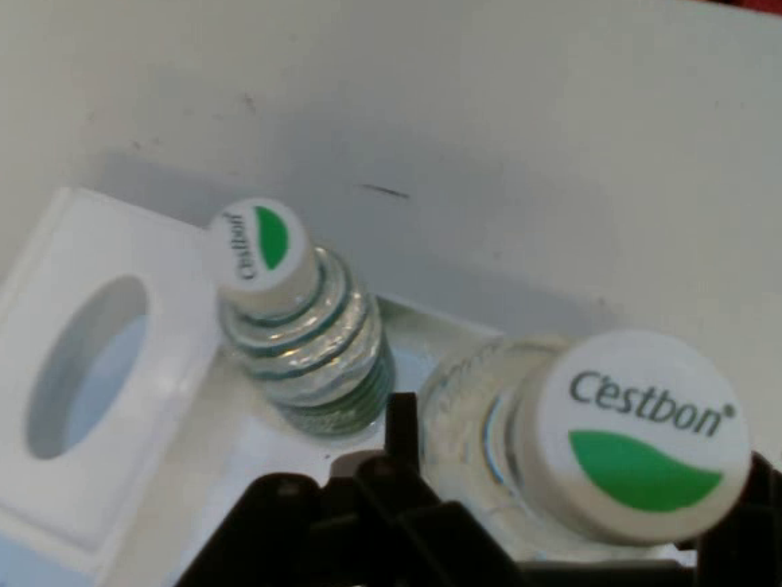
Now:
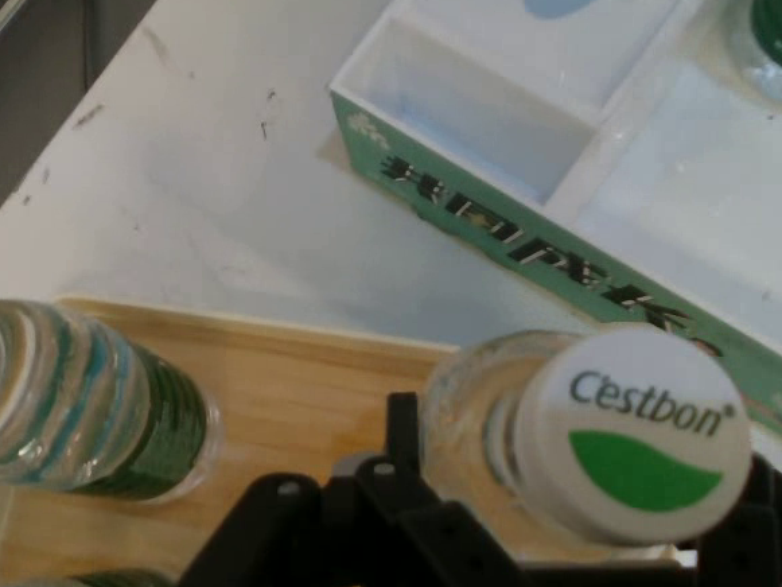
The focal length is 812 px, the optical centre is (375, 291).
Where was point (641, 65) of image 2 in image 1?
[130, 500]
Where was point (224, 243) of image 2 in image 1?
out of view
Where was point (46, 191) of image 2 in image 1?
out of view
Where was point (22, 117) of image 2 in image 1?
out of view
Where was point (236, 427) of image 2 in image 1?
out of view
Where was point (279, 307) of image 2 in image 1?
out of view
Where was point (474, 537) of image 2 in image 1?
on the gripper
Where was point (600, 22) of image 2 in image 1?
[93, 457]
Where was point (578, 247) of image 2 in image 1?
out of view
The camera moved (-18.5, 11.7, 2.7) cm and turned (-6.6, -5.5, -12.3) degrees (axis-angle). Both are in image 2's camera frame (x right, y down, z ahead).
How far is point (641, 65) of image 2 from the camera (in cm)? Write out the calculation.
Match in image 1: (130, 500)
Lens distortion: small
With the camera's turn undone = (130, 500) rotated by (6.6, 5.5, 12.3) degrees = (189, 353)
Disparity in x = 189 - 641 = -452 px
Pixels from centre = 189 - 375 = -186 px
Depth = (focal length * move right - pixels from centre * move ahead) / disparity = (812 * (-18.5) - (-186) * 2.7) / (-452) = (-15022 - (-502.2)) / (-452) = -14519.8 / (-452) = 32.1 cm
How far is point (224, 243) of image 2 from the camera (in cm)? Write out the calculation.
Match in image 1: out of view, so can't triangulate
Estimated depth: about 41.6 cm
